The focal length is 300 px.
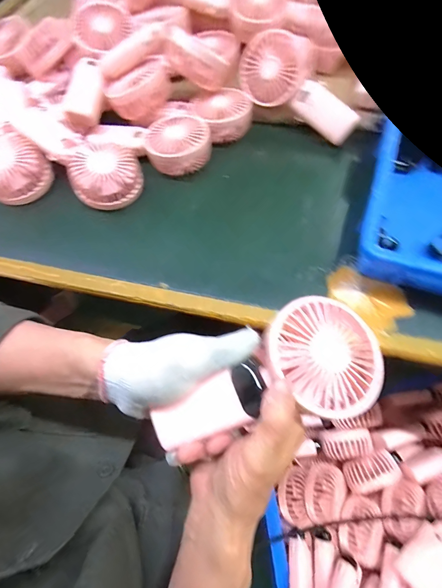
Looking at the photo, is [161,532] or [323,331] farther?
[161,532]

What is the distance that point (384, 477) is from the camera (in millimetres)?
465

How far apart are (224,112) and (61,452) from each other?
1.569ft

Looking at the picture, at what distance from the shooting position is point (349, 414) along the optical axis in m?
0.205

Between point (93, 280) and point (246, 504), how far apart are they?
27.3cm

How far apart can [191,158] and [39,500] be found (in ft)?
1.320

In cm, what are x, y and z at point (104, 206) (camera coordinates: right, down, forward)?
(-15.4, -11.7, 39.1)

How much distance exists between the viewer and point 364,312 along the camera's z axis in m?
0.319

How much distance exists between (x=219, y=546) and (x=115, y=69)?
545 mm

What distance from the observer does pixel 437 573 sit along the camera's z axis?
1.446 feet

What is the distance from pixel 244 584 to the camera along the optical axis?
20.5 cm

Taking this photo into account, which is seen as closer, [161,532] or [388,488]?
[161,532]

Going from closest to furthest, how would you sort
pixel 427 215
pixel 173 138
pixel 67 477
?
pixel 67 477 < pixel 427 215 < pixel 173 138

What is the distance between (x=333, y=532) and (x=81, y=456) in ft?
1.357

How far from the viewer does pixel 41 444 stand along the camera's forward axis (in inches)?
11.86

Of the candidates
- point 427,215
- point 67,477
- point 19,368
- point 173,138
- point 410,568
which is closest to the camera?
point 19,368

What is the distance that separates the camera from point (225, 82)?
0.460 meters

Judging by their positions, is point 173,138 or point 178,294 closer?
point 178,294

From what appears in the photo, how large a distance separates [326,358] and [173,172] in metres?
0.347

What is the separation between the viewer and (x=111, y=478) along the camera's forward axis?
0.915ft

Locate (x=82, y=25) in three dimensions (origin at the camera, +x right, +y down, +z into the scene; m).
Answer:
(-0.209, -0.407, 0.447)

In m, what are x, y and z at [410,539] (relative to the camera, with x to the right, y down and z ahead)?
(0.284, 0.367, 0.441)

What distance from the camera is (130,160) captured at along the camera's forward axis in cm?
38.6
